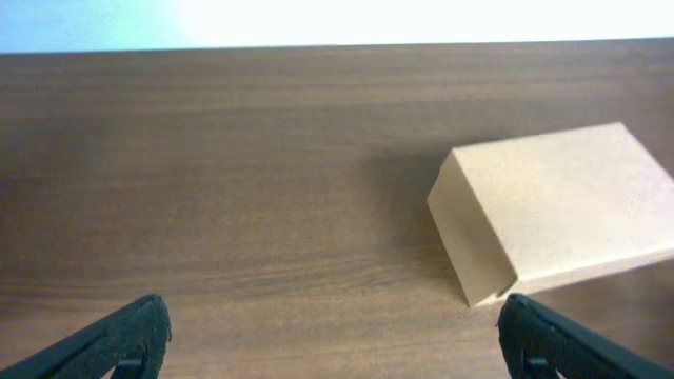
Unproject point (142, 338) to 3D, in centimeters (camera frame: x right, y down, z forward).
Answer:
(-4.8, 3.6, 8.3)

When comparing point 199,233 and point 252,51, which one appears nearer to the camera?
point 199,233

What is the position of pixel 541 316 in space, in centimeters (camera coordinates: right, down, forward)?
(4.6, 2.9, 7.8)

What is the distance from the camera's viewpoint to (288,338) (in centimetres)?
32.8

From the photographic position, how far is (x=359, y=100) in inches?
20.11

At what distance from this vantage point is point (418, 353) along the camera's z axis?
325mm

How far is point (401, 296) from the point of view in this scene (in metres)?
0.354

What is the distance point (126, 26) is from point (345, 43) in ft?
1.145

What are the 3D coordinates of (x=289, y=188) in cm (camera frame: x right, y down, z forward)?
(-6.1, -0.2, 42.0)

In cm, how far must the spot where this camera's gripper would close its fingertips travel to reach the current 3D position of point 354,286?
27.1

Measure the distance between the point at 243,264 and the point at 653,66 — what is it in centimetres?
74.4

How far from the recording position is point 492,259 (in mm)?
294

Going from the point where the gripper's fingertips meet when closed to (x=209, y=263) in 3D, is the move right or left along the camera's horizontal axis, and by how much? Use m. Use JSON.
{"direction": "left", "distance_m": 0.138}

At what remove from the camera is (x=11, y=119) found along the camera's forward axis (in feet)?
1.526

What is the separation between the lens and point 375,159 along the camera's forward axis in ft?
1.479

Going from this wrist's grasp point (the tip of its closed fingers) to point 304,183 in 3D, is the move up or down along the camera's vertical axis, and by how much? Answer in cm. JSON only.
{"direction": "up", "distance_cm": 4.2}

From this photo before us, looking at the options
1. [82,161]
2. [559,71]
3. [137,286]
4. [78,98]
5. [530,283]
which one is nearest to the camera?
[530,283]

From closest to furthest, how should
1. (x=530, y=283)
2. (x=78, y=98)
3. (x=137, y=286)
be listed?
(x=530, y=283) < (x=137, y=286) < (x=78, y=98)

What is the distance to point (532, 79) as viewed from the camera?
55.4 centimetres

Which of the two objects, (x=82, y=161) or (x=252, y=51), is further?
(x=252, y=51)

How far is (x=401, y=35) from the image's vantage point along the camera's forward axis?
0.585 metres

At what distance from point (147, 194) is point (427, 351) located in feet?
1.171

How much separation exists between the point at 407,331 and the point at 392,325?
1.5 cm

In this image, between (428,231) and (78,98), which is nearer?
(428,231)

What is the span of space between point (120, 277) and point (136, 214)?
0.247ft

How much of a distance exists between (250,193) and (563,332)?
37.8 centimetres

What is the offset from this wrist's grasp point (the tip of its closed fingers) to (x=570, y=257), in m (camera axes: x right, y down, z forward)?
(0.189, 0.021, 0.180)
